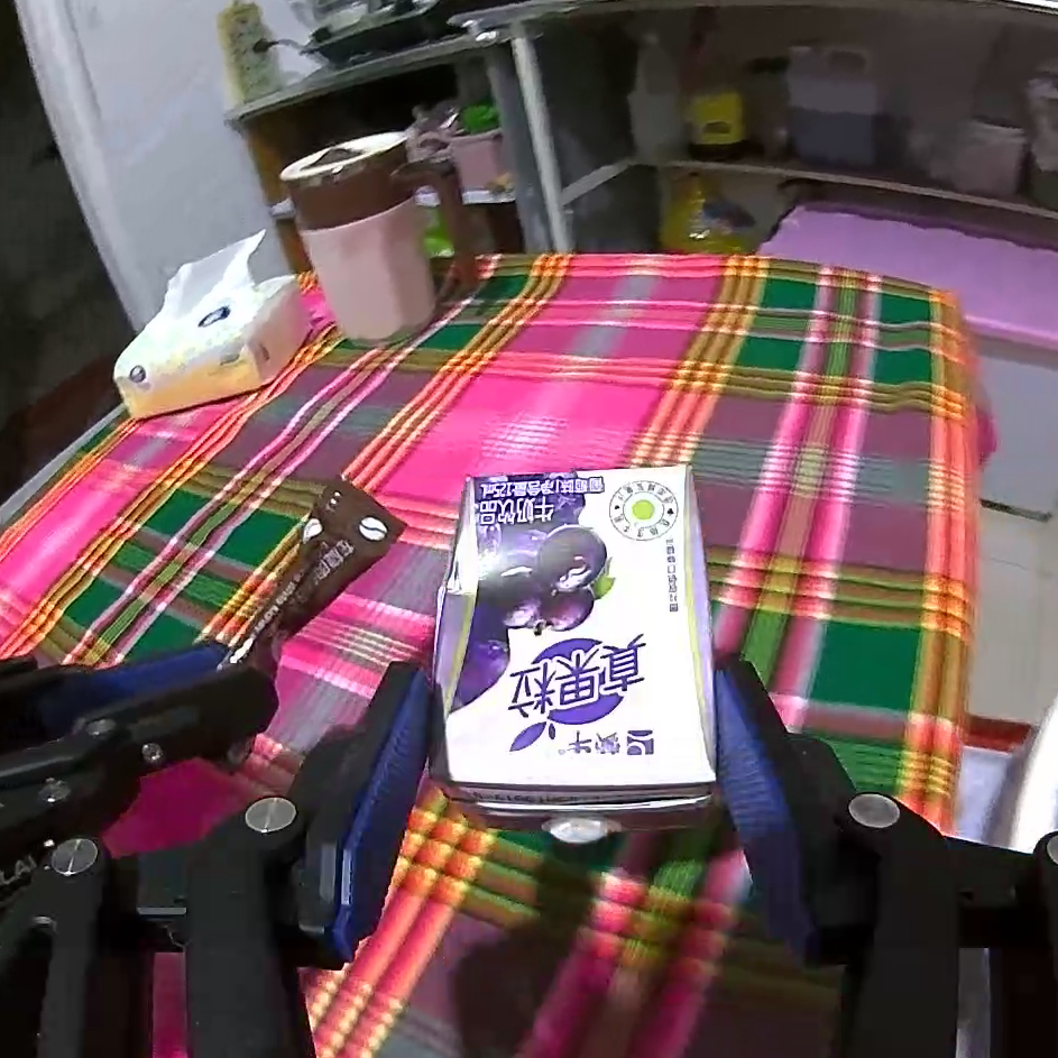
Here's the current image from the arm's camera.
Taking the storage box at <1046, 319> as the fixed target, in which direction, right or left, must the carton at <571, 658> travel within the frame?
right
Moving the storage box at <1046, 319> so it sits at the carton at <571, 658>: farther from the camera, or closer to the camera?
closer
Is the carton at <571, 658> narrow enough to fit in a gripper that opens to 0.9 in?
no
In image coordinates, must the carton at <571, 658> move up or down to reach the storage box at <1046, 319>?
up
